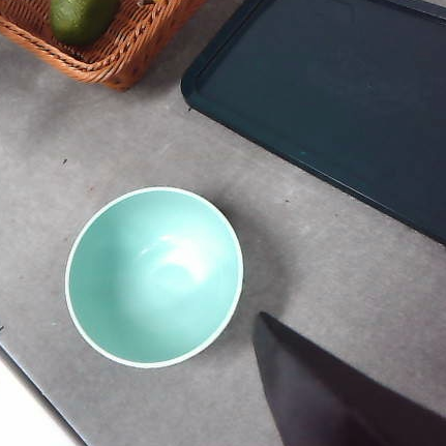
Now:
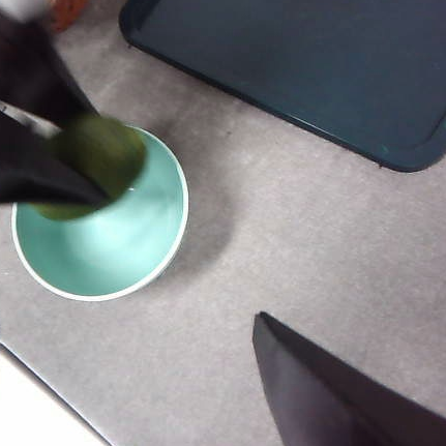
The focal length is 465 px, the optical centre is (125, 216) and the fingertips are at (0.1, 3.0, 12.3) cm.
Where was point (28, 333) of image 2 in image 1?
[71, 388]
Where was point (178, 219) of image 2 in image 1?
[231, 289]
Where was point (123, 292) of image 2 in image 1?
[170, 362]
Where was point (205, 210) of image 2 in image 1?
[258, 278]
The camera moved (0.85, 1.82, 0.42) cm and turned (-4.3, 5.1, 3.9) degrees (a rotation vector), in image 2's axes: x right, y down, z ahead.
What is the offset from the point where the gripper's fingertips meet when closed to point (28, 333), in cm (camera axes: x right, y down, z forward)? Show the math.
Match in image 1: (71, 388)
Lens distortion: small
With the camera's turn undone = (71, 388) rotated by (4.3, -5.1, -3.9) degrees = (41, 356)
Shift in y = 356 - 333 = 23 px
Pixels from centre = 356 - 216 = 140 px
Depth = (focal length * move down - pixels from centre * move ahead) / shift = (465 * 1.82 - 140 * 0.42) / 23 = (846.3 - 58.8) / 23 = 787.5 / 23 = 34.2 cm
Right of the camera = (x - centre x) * depth / focal length = (28 - 125) * 34.2 / 465 = -7.1 cm
Down from the camera = (y - centre y) * depth / focal length = (333 - 216) * 34.2 / 465 = 8.6 cm
Offset = (right, down, depth) - fingertips = (-7.1, 8.6, 34.2) - (0.1, 3.0, 12.3) = (-7.2, 5.6, 21.9) cm
Between the fingers? no
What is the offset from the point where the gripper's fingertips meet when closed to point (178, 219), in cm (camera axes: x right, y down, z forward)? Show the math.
Match in image 1: (231, 289)
Lens distortion: small
With the camera's turn undone = (231, 289) rotated by (4.3, -5.1, -3.9) degrees = (191, 247)
Shift in y = 247 - 219 = 28 px
Pixels from centre = 247 - 216 = 31 px
Depth = (focal length * move down - pixels from centre * move ahead) / shift = (465 * 1.82 - 31 * 0.42) / 28 = (846.3 - 13.02) / 28 = 833.28 / 28 = 29.8 cm
Right of the camera = (x - centre x) * depth / focal length = (178 - 125) * 29.8 / 465 = 3.4 cm
Down from the camera = (y - centre y) * depth / focal length = (219 - 216) * 29.8 / 465 = 0.2 cm
Offset = (right, down, depth) - fingertips = (3.4, 0.2, 29.8) - (0.1, 3.0, 12.3) = (3.3, -2.8, 17.5) cm
Between the fingers? no
